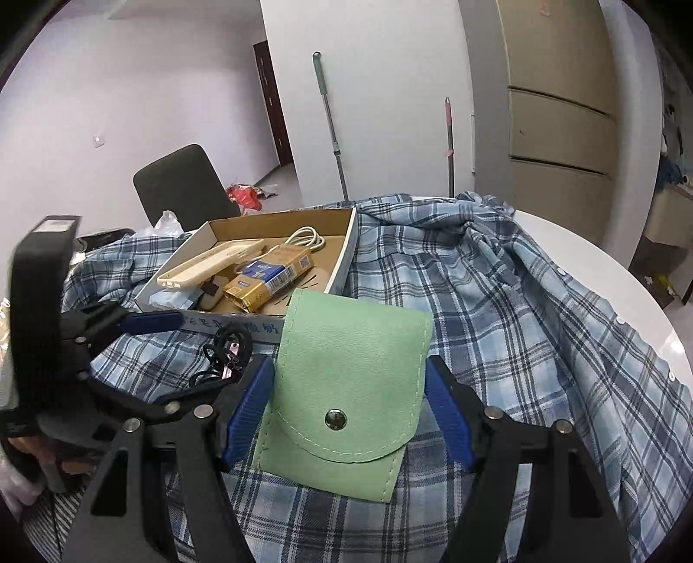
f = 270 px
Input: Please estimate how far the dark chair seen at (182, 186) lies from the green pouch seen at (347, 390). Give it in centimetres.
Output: ~114.5 cm
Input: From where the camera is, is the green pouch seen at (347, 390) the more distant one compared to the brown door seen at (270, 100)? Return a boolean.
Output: false
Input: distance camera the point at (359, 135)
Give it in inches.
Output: ~45.8 in
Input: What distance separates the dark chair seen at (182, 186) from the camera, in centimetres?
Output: ~90.0 cm
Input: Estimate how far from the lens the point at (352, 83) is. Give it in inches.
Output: ~38.9 in
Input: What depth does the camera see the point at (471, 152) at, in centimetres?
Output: ~111.1 cm
